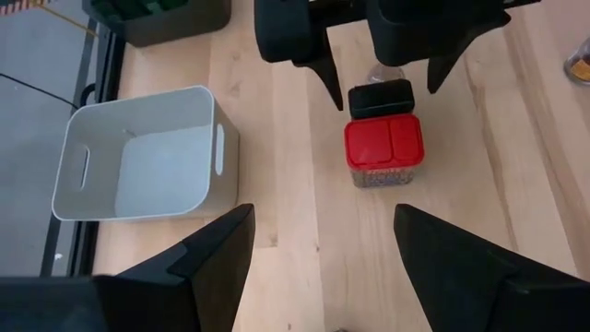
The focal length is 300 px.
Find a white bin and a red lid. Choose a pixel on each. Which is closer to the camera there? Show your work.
White bin: at (148, 164), depth ≈ 40.6 cm
Red lid: at (382, 138), depth ≈ 25.9 cm
Comparison: 25.9 < 40.6
Answer: red lid
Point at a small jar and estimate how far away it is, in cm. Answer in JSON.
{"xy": [576, 67], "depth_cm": 30.0}
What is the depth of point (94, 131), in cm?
37.6
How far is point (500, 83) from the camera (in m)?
0.329
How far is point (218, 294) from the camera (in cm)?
7.2
